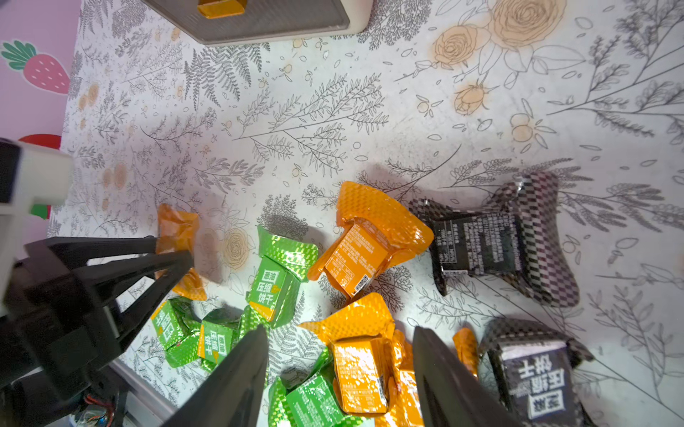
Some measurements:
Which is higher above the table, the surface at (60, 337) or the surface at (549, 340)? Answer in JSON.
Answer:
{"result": "surface at (60, 337)"}
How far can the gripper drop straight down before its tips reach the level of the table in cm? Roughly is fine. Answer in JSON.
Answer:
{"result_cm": 9}
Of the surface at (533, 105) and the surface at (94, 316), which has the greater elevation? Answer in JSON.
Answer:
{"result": "surface at (94, 316)"}
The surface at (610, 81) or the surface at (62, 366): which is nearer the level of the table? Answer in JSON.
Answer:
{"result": "surface at (610, 81)"}
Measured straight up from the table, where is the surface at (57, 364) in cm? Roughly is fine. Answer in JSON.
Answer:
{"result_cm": 12}
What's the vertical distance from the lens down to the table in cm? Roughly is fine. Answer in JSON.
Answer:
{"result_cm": 18}
